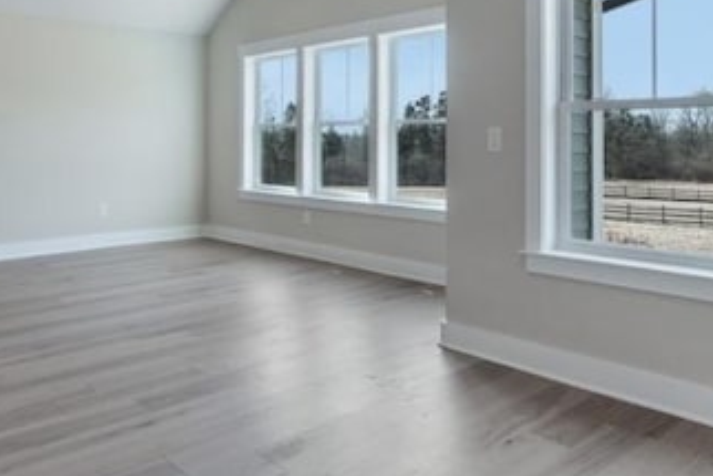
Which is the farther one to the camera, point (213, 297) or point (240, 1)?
point (240, 1)

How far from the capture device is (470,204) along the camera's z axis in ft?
12.4

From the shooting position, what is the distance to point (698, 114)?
10.2ft

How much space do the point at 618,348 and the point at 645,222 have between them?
612 millimetres

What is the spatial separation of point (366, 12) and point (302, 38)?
0.91 meters

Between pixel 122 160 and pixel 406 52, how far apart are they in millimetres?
3491

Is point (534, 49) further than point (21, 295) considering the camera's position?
No

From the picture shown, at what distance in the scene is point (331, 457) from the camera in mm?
2649

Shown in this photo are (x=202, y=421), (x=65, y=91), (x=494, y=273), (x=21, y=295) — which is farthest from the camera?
(x=65, y=91)

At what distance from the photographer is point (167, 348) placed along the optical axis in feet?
12.6

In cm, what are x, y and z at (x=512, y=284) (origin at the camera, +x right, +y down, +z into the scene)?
(82, 23, 366)

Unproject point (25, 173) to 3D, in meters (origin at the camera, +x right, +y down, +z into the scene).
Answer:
(-3.39, -0.66, 6.53)

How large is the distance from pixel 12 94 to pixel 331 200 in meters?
3.39

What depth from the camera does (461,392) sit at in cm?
330

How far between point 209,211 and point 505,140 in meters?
5.17

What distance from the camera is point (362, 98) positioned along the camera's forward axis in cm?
622

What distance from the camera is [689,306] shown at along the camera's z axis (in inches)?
120

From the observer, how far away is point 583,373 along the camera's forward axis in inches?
134

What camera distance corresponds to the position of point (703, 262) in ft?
10.2

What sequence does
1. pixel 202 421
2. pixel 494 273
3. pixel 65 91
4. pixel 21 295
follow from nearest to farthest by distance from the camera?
1. pixel 202 421
2. pixel 494 273
3. pixel 21 295
4. pixel 65 91

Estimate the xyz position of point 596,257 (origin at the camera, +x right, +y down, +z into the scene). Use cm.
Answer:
(116, 8, 339)

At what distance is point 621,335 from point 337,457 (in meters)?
1.49

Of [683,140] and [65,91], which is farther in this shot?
[65,91]
